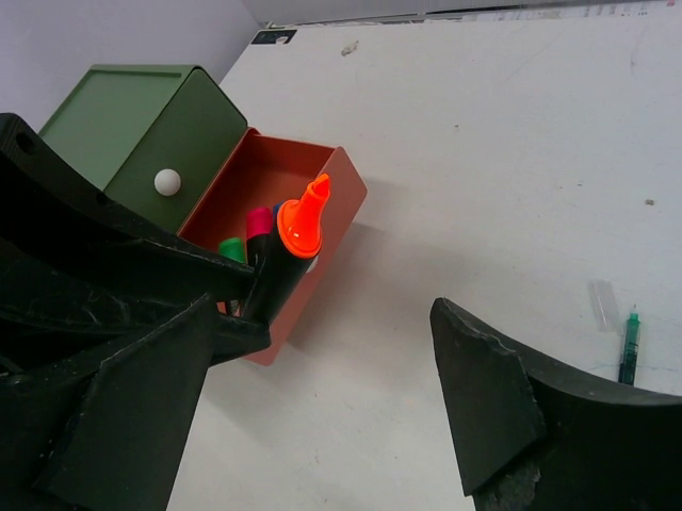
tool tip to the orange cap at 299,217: 3.3 centimetres.
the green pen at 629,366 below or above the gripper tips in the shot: Below.
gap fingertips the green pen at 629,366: 25.9 centimetres.
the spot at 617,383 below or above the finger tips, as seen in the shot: Below.
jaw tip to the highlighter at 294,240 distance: 2.7 centimetres.
